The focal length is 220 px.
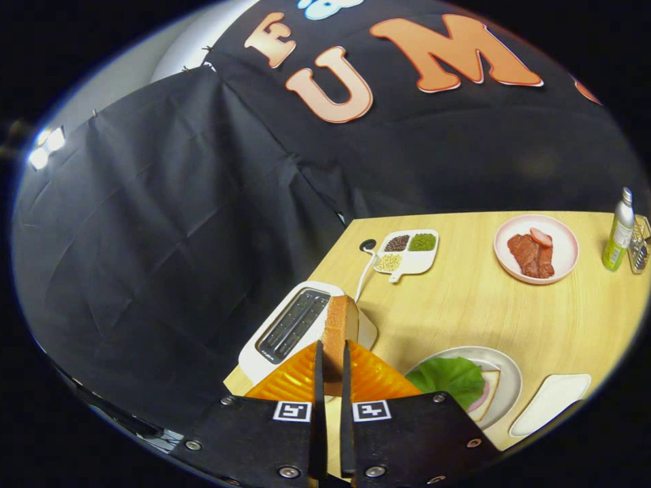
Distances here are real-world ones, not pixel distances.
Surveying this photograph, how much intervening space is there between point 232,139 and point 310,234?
68.0cm

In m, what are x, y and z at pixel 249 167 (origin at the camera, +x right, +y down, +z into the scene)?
(-0.359, -0.420, 0.954)

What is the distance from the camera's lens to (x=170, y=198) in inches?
27.35

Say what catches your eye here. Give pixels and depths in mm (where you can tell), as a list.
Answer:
- white empty tray [550,403]
- pale wooden counter [477,305]: 325 mm
- grey round plate [507,379]
- ruffled green lettuce leaf [451,379]: 222 mm
- white two-slot toaster [293,325]: 311 mm

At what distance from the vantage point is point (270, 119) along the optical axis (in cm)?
86.3

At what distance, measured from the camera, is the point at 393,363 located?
1.073 feet

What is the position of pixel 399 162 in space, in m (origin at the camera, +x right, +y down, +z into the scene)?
(0.250, -0.324, 0.685)

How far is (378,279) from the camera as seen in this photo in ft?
1.759

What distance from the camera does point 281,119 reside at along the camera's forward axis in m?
0.830

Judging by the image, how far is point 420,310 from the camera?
395mm

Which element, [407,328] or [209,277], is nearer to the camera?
[407,328]

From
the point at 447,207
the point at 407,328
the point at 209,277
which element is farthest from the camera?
the point at 209,277

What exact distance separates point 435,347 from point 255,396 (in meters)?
0.348

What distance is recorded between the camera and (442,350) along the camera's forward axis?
29.7 centimetres

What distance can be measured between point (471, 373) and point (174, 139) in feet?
4.015

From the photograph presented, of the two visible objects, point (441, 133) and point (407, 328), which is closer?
point (407, 328)

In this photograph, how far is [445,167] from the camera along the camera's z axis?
0.575m

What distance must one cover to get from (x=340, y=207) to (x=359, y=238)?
1.279 feet
